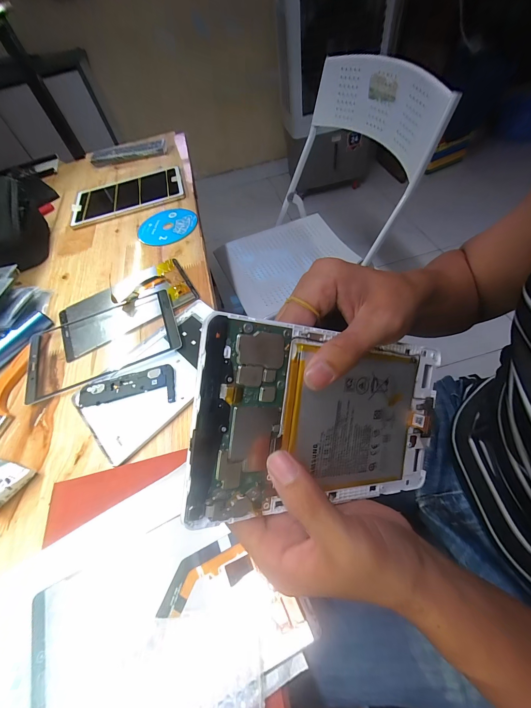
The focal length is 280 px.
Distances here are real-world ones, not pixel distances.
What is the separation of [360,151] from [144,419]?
1.666 m

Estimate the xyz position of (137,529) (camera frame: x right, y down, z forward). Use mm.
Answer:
(-113, 154, 246)

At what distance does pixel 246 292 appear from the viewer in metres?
0.785

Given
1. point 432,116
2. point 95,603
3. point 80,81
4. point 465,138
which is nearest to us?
point 95,603

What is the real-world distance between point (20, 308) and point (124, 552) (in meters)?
0.374

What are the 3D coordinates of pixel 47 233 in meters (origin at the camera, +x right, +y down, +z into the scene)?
(-0.434, -0.240, 0.560)

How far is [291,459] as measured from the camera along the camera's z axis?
0.520ft

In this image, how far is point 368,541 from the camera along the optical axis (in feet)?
0.460

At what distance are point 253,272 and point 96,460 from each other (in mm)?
667

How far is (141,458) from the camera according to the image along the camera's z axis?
294 mm

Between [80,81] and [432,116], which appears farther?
[80,81]

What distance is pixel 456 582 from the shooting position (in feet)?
0.545

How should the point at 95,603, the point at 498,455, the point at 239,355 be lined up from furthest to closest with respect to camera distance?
the point at 498,455, the point at 95,603, the point at 239,355

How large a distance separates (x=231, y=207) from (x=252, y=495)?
1.586 meters

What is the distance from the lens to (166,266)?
45.9 centimetres

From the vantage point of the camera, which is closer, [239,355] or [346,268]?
[239,355]

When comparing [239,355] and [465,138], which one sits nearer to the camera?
[239,355]

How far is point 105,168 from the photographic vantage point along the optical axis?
2.253 ft

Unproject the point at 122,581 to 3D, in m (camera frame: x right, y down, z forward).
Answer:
(-0.113, 0.180, 0.223)

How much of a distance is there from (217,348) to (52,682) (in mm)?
270

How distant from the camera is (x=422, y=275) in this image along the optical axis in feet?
0.756

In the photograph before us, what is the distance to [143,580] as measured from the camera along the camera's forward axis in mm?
220

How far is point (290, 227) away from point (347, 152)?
2.663 ft
